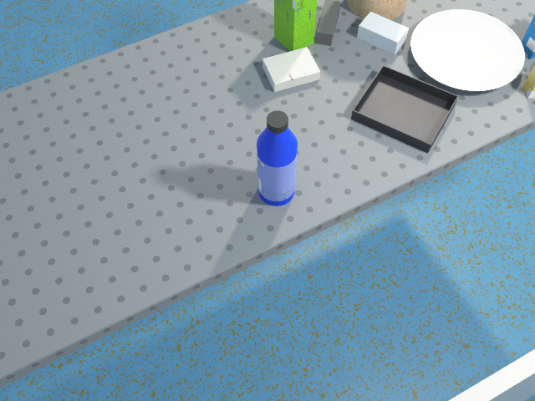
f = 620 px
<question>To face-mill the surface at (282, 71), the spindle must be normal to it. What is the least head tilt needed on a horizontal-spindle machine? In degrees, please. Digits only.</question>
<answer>90</answer>
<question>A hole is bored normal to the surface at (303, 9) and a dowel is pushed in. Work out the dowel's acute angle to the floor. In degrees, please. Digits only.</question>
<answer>0</answer>
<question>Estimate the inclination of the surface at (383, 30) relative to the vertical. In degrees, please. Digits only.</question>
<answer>88</answer>
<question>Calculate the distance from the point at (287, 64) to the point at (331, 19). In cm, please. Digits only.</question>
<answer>14</answer>
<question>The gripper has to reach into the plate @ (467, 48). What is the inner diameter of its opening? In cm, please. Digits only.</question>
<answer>20</answer>
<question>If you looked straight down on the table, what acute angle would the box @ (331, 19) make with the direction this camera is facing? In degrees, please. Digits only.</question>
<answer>14</answer>
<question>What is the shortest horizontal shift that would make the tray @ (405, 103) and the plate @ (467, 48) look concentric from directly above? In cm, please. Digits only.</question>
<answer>18</answer>
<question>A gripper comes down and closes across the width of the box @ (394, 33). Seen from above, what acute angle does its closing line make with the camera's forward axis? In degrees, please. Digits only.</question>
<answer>34</answer>
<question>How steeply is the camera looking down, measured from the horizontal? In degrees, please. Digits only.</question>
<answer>59</answer>
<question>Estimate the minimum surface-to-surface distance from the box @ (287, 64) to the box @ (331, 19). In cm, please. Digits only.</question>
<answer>4</answer>
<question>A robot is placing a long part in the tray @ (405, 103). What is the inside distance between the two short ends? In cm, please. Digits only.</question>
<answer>14</answer>
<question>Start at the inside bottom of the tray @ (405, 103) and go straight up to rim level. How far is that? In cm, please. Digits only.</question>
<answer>2</answer>
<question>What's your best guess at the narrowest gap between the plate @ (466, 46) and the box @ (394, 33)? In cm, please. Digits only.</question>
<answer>1</answer>
